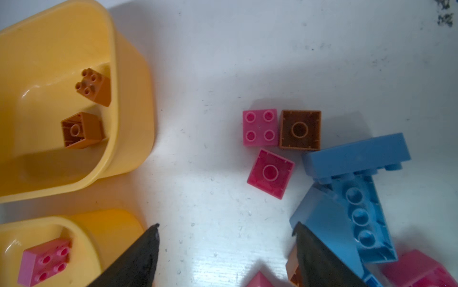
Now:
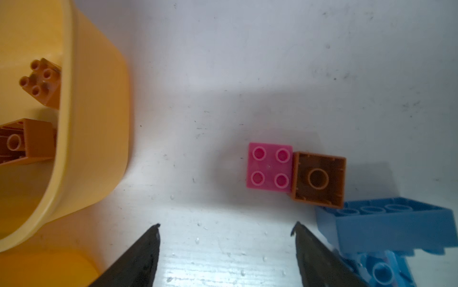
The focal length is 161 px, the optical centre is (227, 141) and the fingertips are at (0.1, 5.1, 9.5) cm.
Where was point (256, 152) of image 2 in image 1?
[248, 116]
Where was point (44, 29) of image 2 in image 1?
[88, 46]
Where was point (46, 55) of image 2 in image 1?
[90, 66]
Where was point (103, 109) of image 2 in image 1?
[136, 94]
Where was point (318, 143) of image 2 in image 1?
[301, 104]
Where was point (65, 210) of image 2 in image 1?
[113, 171]
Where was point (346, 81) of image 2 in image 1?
[322, 49]
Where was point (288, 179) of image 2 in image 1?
[275, 133]
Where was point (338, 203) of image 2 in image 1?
[317, 146]
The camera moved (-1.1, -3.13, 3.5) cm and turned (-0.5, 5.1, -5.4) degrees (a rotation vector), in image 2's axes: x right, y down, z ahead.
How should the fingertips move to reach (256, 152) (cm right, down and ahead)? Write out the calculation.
Same point in image 1: (248, 116)
Lens distortion: small, but non-square pixels can throw off triangulation
Depth by eye ≈ 11.9 cm
Right of the camera = (x - centre x) · depth / focal length = (256 - 227) · 11.9 / 161 = 2.1 cm
Down from the camera = (y - centre y) · depth / focal length = (152 - 141) · 11.9 / 161 = 0.8 cm
From the fingertips = (right, down, depth) - fingertips = (2.1, 0.8, 11.9) - (0.1, 5.1, 9.5) = (2.0, -4.3, 2.4) cm
Between the fingers? no
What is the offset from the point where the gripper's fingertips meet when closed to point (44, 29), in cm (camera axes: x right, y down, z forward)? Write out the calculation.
Same point in image 1: (88, 46)
Lens distortion: small
With the camera's turn undone = (88, 46) rotated by (0.5, -5.1, 5.4) degrees = (71, 21)
Shift in x = 71 - 44 = 27 px
Pixels from centre = 71 - 227 = -156 px
Depth = (focal length · move right - pixels from centre · move ahead) / shift = (161 · (-1.1) - (-156) · 3.5) / 27 = (-177.1 - (-546)) / 27 = 368.9 / 27 = 13.7 cm
Right of the camera ≈ -15.7 cm
Down from the camera ≈ -8.9 cm
From the fingertips = (right, down, depth) - fingertips = (-15.7, -8.9, 13.7) - (0.1, 5.1, 9.5) = (-15.8, -14.0, 4.2) cm
Between the fingers? no
